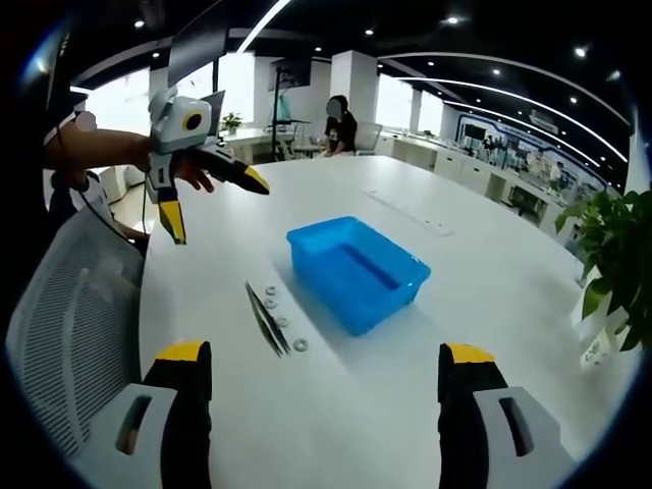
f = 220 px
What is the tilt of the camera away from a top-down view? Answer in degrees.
56°
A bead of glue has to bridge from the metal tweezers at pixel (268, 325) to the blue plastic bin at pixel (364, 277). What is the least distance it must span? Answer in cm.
6 cm
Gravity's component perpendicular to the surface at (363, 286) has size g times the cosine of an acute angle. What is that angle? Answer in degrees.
0°
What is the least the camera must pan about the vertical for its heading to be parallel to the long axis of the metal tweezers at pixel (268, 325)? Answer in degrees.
33°
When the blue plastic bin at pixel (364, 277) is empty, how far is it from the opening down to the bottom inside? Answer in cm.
5 cm
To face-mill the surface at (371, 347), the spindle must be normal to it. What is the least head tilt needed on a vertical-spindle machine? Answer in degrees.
0°
